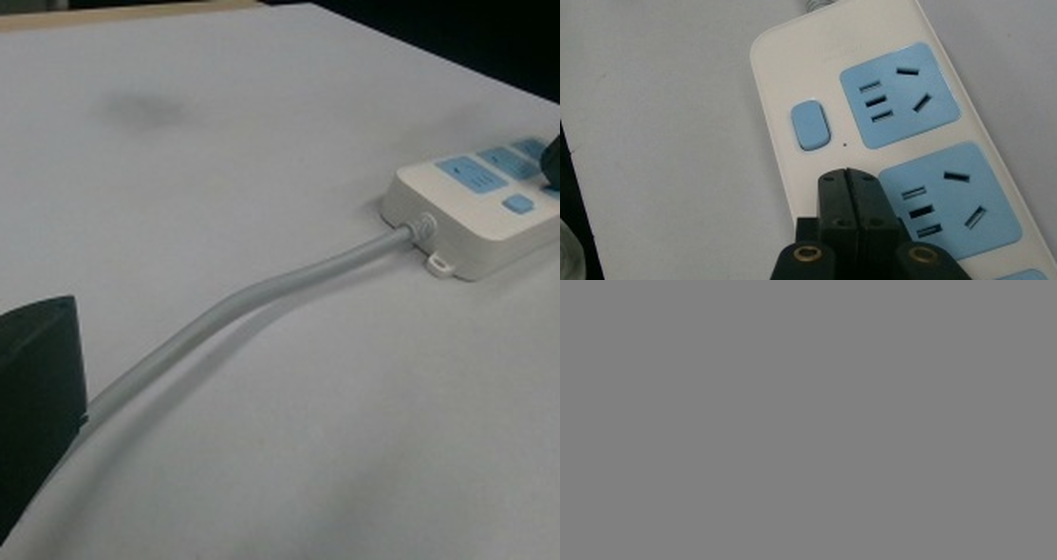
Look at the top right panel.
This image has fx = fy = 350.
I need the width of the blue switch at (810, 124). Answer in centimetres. Around 1.2 centimetres across.
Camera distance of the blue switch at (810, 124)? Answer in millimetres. Roughly 125 millimetres from the viewpoint.
